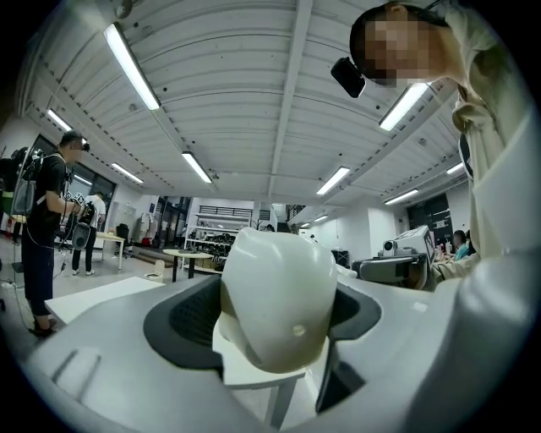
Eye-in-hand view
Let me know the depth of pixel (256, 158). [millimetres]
Close to 2696 millimetres.
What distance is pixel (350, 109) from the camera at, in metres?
Pixel (350, 109) sits about 1.313 metres away.
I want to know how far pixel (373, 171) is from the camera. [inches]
102.1 inches or so.
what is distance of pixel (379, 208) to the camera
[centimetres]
Pixel (379, 208) sits about 376.5 centimetres away.
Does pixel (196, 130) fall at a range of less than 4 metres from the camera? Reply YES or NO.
YES.
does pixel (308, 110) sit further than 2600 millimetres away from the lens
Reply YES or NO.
NO.
